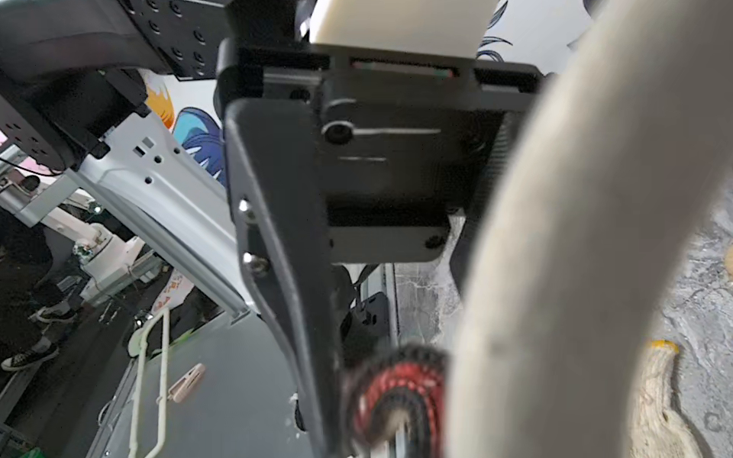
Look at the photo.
How far is the point at (x=327, y=130) from where the picture was taken?
About 6.0 inches from the camera.
Give an estimate of the distance between the point at (x=401, y=59) and the point at (x=159, y=11).
6.7 inches or so.
Which is at a greater distance from the camera, the point at (x=401, y=59) or the point at (x=195, y=456)?
The point at (x=195, y=456) lies farther out.
